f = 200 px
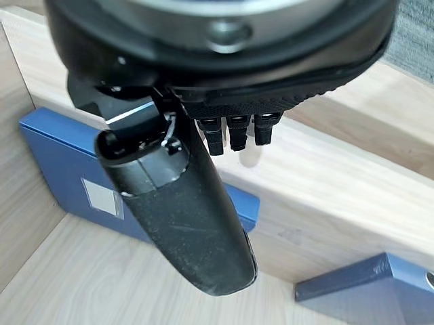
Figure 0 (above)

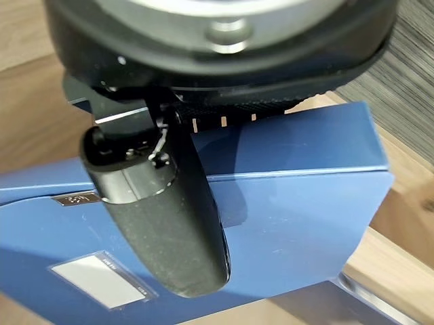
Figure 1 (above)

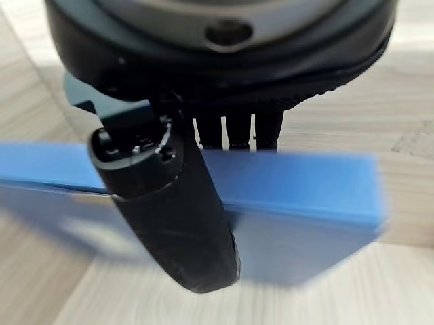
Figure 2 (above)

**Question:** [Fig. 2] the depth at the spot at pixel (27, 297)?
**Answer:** 23.8 cm

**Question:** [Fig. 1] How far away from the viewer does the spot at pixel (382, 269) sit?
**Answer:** 29.8 cm

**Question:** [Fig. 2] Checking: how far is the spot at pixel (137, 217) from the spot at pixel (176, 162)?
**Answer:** 2.2 cm

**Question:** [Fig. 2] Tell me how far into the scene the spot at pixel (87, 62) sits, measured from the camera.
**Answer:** 5.1 cm

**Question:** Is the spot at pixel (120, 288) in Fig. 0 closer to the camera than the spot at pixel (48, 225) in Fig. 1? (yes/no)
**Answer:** No

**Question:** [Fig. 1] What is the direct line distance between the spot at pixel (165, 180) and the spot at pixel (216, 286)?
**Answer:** 5.1 cm

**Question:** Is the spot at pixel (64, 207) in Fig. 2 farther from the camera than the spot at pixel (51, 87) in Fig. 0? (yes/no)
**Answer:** No

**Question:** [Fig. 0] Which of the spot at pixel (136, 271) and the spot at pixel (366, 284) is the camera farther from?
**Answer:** The spot at pixel (136, 271)

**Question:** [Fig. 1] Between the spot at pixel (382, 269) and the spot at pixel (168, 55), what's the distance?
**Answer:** 40.0 cm

